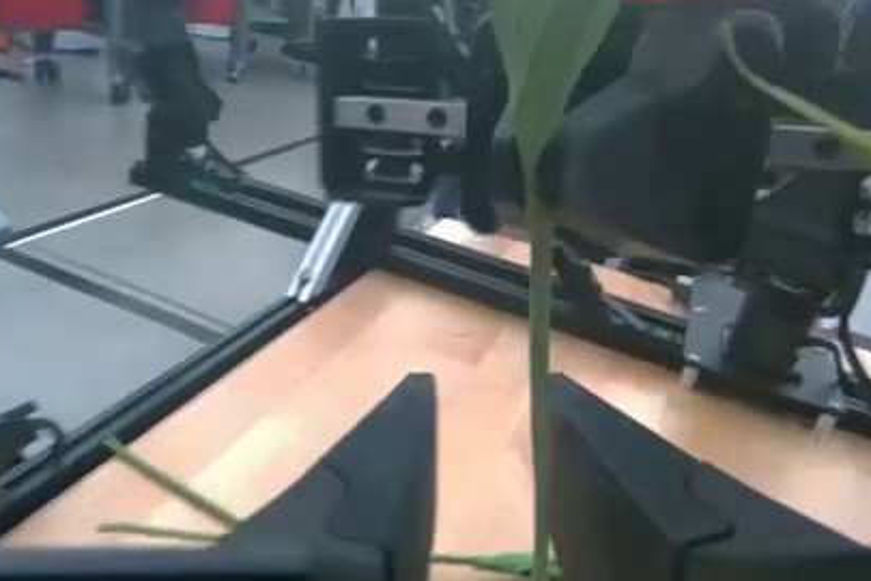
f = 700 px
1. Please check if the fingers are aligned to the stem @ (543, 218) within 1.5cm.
No
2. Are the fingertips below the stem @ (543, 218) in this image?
Yes.
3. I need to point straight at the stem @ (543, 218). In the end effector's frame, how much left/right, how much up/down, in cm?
It's 1.1cm to the right and 2.5cm up in the gripper's frame.
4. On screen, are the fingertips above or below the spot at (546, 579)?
The fingertips appear above the spot at (546, 579) in the 2D image.
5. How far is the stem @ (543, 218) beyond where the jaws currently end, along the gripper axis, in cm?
2.9cm from the fingertips.
